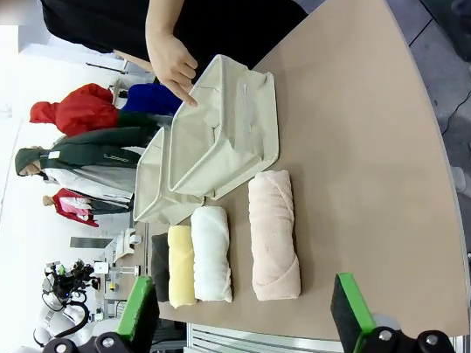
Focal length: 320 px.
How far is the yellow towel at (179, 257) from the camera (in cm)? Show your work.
Actual size ≈ 20.9 cm
Edge pixels: (178, 225), (182, 304)
Size in the image = sqrt((182 - 178)^2 + (304 - 225)^2) = 79 px
Depth = focal length * actual size / size in the image = 320 * 20.9 / 79 = 84.7 cm
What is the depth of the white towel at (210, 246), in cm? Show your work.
Actual size ≈ 20.4 cm
Edge pixels: (208, 206), (213, 299)
Size in the image = sqrt((213 - 208)^2 + (299 - 206)^2) = 93 px
Depth = focal length * actual size / size in the image = 320 * 20.4 / 93 = 70.2 cm
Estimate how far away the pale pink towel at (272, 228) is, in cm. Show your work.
Actual size ≈ 21.1 cm
Edge pixels: (269, 170), (277, 299)
Size in the image = sqrt((277 - 269)^2 + (299 - 170)^2) = 129 px
Depth = focal length * actual size / size in the image = 320 * 21.1 / 129 = 52.3 cm
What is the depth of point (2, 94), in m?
3.764
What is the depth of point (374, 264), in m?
0.392
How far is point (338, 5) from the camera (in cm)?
50.6
